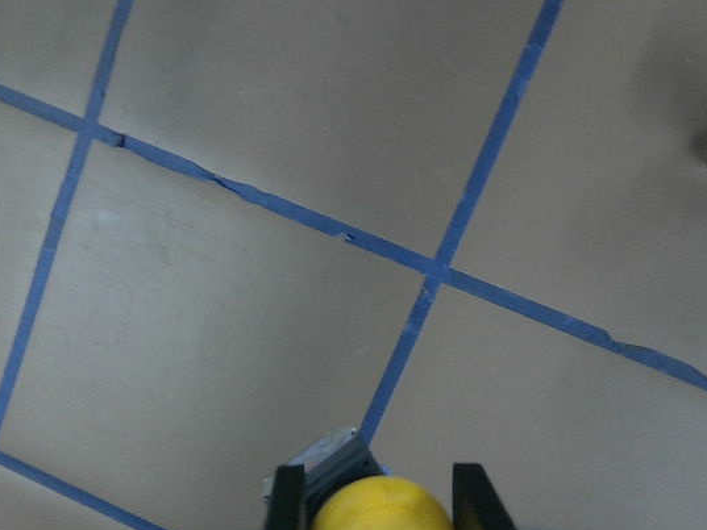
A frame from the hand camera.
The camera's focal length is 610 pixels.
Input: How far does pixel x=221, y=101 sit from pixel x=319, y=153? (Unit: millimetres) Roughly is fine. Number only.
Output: 68
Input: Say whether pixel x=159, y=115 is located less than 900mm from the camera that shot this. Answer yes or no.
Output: yes
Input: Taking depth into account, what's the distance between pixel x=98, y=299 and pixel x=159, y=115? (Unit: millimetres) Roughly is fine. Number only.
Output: 127
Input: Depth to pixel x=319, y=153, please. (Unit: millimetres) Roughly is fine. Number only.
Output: 371
